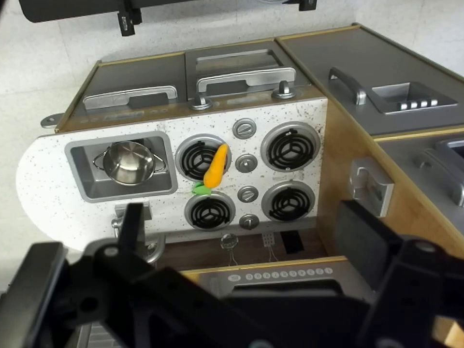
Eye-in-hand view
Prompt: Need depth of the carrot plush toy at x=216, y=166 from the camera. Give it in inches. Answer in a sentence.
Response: Seen from the camera, the carrot plush toy at x=216, y=166 lies at a depth of 33.2 in.

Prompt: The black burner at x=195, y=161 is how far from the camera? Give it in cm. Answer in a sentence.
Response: Seen from the camera, the black burner at x=195, y=161 lies at a depth of 85.3 cm.

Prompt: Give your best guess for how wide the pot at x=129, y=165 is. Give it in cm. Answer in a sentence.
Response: The true width of the pot at x=129, y=165 is 12.7 cm.

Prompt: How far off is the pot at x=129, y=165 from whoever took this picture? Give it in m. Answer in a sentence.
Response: The distance from the camera to the pot at x=129, y=165 is 0.889 m.

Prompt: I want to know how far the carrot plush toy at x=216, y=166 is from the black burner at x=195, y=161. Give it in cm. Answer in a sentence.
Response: The vector from the carrot plush toy at x=216, y=166 to the black burner at x=195, y=161 has a length of 5.4 cm.

